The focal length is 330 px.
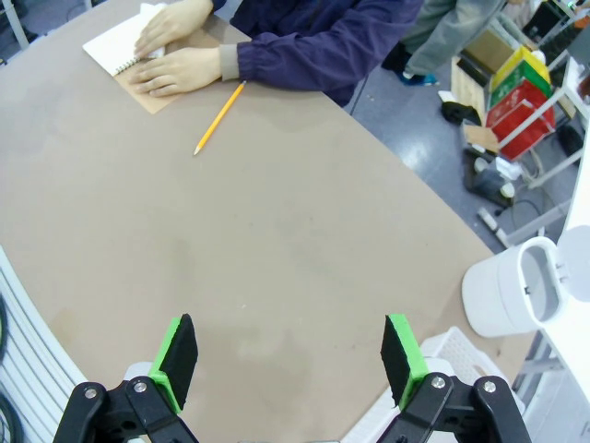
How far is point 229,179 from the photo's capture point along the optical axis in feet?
1.59

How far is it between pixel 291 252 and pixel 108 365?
0.30 m

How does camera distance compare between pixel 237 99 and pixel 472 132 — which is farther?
pixel 472 132

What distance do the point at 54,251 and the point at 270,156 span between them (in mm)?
360

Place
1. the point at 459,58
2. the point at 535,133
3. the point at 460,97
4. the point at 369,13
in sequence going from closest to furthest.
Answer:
the point at 369,13
the point at 535,133
the point at 460,97
the point at 459,58

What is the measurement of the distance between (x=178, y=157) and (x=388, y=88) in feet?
5.74

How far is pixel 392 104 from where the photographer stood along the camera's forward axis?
1.83 m

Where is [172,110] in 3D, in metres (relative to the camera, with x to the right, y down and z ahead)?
(-0.204, -0.198, 0.508)

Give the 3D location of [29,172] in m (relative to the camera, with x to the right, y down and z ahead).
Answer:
(-0.436, -0.094, 0.421)

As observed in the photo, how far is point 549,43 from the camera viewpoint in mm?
1926

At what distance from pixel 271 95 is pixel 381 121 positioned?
1.36 m

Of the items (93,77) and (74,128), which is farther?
(93,77)

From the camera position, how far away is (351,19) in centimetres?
50.5

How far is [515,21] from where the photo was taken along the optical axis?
77.36 inches

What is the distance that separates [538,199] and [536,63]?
1.01m

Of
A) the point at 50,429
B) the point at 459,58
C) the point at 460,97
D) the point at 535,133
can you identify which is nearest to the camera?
the point at 50,429

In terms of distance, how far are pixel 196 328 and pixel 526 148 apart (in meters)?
2.14

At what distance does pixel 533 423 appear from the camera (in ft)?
3.86

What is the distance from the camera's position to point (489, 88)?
2.13 metres

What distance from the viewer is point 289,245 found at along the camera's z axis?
0.47 metres

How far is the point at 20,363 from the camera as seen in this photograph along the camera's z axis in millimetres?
330

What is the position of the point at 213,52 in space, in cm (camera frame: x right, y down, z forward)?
(-14.0, -30.1, 50.4)

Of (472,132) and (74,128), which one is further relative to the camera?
(472,132)
